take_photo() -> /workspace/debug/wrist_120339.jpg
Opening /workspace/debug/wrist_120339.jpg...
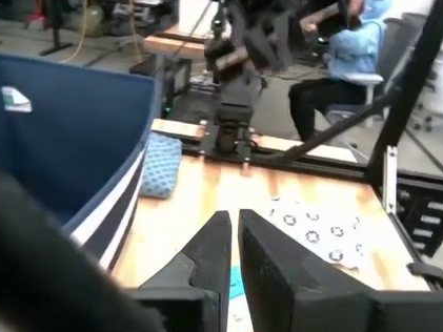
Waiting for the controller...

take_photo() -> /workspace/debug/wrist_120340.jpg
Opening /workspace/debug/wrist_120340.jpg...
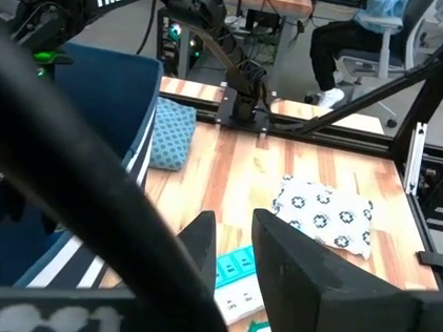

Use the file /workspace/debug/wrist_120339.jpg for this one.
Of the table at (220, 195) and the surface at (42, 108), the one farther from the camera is the table at (220, 195).
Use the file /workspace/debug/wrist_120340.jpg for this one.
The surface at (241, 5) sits 1943 millimetres from the camera.
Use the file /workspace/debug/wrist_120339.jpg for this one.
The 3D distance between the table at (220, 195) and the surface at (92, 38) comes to 5187 millimetres.
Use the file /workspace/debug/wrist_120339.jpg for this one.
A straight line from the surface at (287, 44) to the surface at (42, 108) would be 372 millimetres long.
